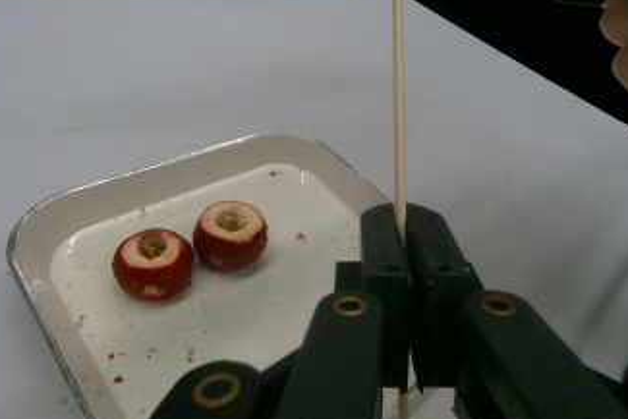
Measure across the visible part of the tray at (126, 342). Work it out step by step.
Real span ≈ 15.1 cm
Edge pixels: (49, 341), (370, 183)
Apparent span = √((370 − 49)² + (341 − 183)²) = 358 px
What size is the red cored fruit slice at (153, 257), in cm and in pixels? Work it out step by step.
Real span ≈ 2.8 cm
Edge pixels: (153, 228), (153, 300)
Apparent span = 300 − 228 = 72 px
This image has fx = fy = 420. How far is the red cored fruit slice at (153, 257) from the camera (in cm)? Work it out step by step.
Distance = focal length × real span / apparent span = 420 × 2.8 / 72 = 16.3 cm
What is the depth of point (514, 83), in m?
0.425
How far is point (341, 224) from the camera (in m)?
0.220
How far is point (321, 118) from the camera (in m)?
0.294
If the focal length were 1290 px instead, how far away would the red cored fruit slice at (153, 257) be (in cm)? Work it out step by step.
Distance = focal length × real span / apparent span = 1290 × 2.8 / 72 = 50.2 cm
